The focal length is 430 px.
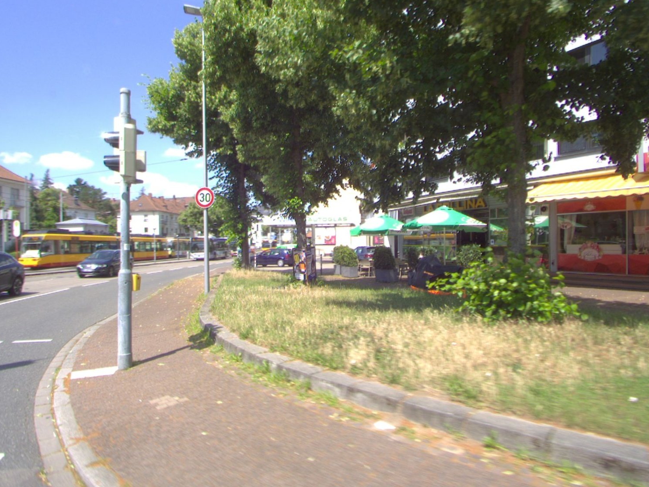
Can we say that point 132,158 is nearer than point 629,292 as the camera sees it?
Yes

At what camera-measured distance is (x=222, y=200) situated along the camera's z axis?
66.7 feet

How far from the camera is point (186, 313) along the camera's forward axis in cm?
909

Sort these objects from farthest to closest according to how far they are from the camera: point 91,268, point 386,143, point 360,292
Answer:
point 91,268, point 360,292, point 386,143

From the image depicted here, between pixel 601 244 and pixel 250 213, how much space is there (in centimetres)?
1483

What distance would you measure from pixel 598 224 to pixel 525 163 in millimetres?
14034

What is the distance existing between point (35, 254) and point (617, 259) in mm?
39513

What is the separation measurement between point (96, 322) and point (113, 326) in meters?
1.31

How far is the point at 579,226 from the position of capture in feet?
57.5

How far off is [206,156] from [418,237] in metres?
12.1

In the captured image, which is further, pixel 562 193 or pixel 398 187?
pixel 562 193

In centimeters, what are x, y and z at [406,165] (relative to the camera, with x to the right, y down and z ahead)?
(156, -143, 833)

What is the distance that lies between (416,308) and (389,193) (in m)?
2.21

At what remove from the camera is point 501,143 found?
6776mm

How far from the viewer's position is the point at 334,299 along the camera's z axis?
9369 millimetres

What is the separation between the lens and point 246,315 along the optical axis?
736 centimetres

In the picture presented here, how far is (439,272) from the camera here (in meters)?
11.2

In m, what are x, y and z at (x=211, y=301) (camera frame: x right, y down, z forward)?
(-2.61, 1.29, 9.77)

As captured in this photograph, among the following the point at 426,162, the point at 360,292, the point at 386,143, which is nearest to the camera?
the point at 386,143

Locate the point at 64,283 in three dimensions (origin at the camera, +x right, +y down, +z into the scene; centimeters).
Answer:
(-1158, 172, 1843)

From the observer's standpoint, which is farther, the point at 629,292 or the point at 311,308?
the point at 629,292

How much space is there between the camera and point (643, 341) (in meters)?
5.25

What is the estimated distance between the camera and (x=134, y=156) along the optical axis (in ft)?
16.1
